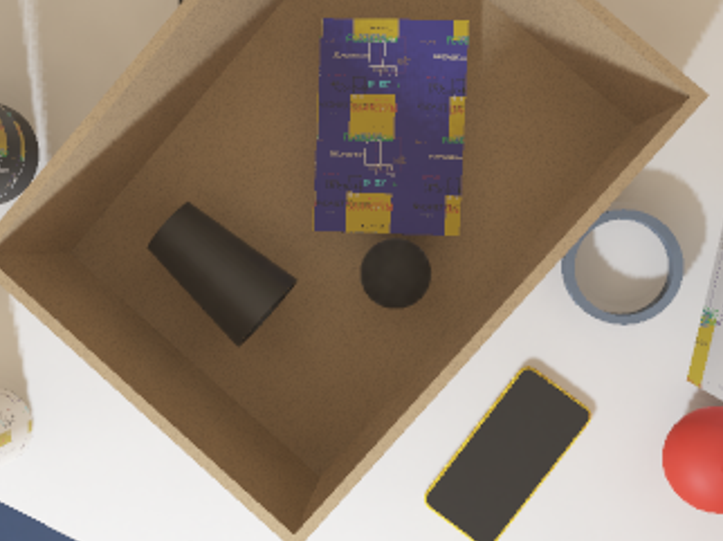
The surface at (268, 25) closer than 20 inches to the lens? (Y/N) N.
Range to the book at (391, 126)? 42.0 inches.
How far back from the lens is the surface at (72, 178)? 36.8 inches.
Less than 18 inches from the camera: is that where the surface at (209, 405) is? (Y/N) N.
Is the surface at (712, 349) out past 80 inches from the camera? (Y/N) N.
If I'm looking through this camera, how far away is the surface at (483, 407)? 43.1 inches.
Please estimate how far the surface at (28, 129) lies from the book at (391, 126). 12.0 inches.
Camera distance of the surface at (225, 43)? 40.6 inches.
